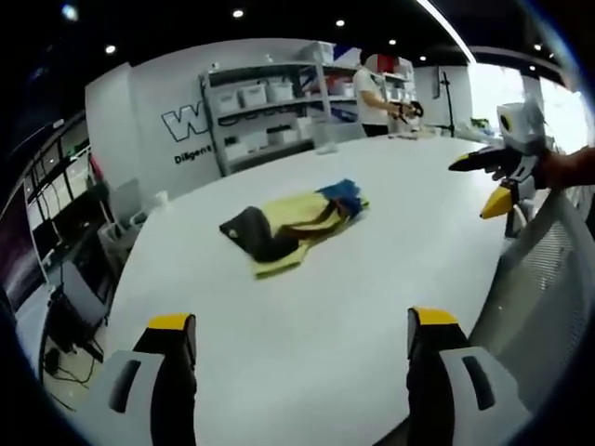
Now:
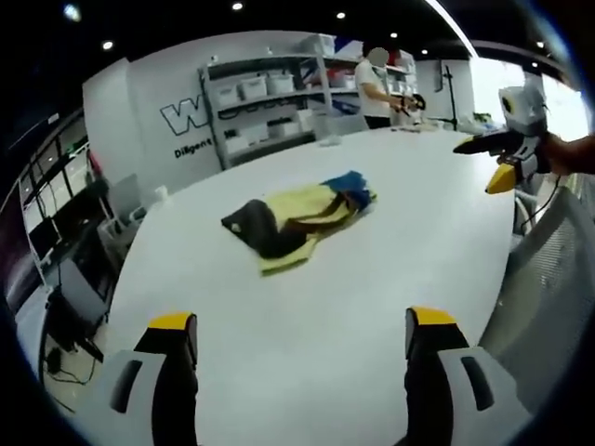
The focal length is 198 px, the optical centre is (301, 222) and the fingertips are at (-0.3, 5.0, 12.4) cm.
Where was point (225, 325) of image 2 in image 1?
[221, 325]
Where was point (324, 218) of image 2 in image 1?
[317, 225]
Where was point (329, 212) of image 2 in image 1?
[322, 219]
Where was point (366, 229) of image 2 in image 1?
[359, 236]
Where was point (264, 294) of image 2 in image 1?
[259, 296]
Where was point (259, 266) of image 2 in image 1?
[254, 269]
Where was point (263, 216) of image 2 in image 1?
[259, 222]
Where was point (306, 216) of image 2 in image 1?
[300, 222]
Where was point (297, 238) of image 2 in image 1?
[291, 244]
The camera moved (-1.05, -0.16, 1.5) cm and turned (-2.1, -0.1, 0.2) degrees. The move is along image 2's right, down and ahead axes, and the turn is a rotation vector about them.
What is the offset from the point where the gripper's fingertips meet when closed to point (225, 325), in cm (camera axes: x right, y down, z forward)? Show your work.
In image 1: (221, 325)
Lens distortion: too large to triangulate
Depth by eye ~ 21.9 cm
Right of the camera ~ -9.9 cm
Down from the camera ~ 13.4 cm
From the fingertips = (right, down, depth) - fingertips = (-9.9, 13.4, 21.9) - (-0.3, 5.0, 12.4) = (-9.6, 8.4, 9.5) cm
Between the fingers? no
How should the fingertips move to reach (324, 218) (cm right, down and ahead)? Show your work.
In image 1: (317, 225)
Lens distortion: small
Corrected for the turn = (317, 225) rotated by (2.1, 0.1, -0.2) degrees = (317, 218)
Shift in x = 317 - 324 = -7 px, too small to triangulate
Depth by eye ~ 35.4 cm
Right of the camera = (x - centre x) * depth / focal length = (324 - 301) * 35.4 / 198 = 4.1 cm
Down from the camera = (y - centre y) * depth / focal length = (218 - 222) * 35.4 / 198 = -0.7 cm
From the fingertips = (right, down, depth) - fingertips = (4.1, -0.7, 35.4) - (-0.3, 5.0, 12.4) = (4.4, -5.7, 23.0) cm
Between the fingers? no
